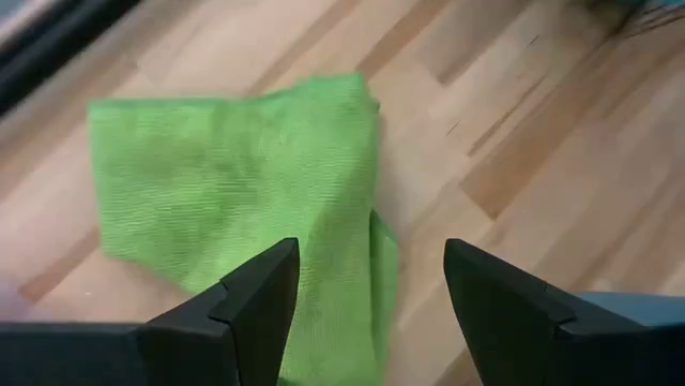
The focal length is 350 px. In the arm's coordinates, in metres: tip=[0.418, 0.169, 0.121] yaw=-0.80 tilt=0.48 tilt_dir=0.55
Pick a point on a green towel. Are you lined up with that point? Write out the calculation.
Green towel: pixel (231, 175)
Where the gripper would land: (343, 248)
Error right in the picture ≈ -0.069 m
Error up in the picture ≈ 0.044 m
Picture right, in the arm's axes = (cos(yaw), sin(yaw)) = (cos(-0.80), sin(-0.80)) = (0.697, -0.717)
Picture up, in the arm's axes = (-sin(yaw), cos(yaw)) = (0.717, 0.697)
Move = error right × picture right + error up × picture up = -0.069 × (0.697, -0.717) + 0.044 × (0.717, 0.697) = (-0.017, 0.080) m
Target = tip + move = (0.418, 0.169) + (-0.017, 0.080) = (0.401, 0.249) m
Length of the move = √((-0.017)² + 0.080²) = 0.082 m
Lined up (within 0.02 m)? 0.082 ≥ 0.02, so no
